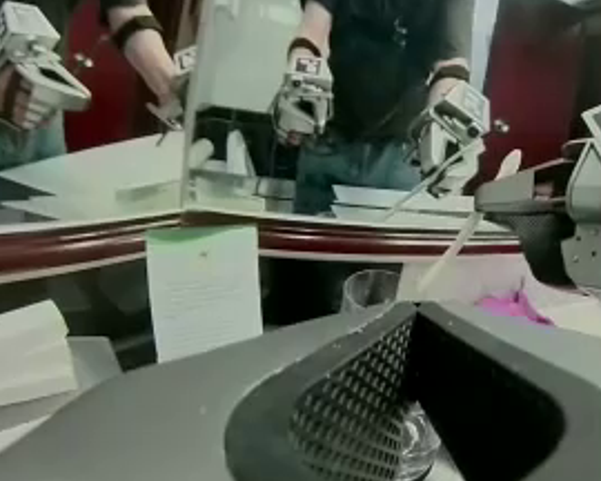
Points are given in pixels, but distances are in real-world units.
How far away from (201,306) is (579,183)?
12.11 inches

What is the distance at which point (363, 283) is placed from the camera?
350mm

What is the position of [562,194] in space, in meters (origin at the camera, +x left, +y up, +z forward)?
(-0.192, 0.023, 0.202)

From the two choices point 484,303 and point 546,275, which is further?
point 484,303

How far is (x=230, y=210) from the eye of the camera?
349 mm

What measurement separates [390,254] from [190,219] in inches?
8.12

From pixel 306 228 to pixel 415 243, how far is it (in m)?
0.122

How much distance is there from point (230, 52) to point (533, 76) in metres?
1.685

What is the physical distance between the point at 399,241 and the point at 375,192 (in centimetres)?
61.2

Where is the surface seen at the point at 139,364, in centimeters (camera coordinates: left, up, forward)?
(15.5, -12.1, 33.7)

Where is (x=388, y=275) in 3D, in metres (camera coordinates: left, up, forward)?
(-0.090, -0.039, 0.357)

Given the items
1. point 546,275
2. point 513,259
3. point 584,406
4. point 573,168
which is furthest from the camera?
point 513,259

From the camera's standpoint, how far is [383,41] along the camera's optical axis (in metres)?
0.761

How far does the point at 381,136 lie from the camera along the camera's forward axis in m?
0.929

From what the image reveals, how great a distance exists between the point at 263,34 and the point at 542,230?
163.8cm

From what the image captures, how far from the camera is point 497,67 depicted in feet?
4.652

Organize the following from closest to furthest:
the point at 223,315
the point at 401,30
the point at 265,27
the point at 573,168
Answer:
the point at 573,168, the point at 223,315, the point at 401,30, the point at 265,27

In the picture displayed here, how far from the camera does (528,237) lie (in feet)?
0.825

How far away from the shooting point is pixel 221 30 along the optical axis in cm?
138.4

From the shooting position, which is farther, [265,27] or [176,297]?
[265,27]

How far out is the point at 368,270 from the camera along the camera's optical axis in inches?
14.78

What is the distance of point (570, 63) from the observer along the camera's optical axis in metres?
1.379

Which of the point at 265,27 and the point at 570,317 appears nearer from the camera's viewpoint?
the point at 570,317
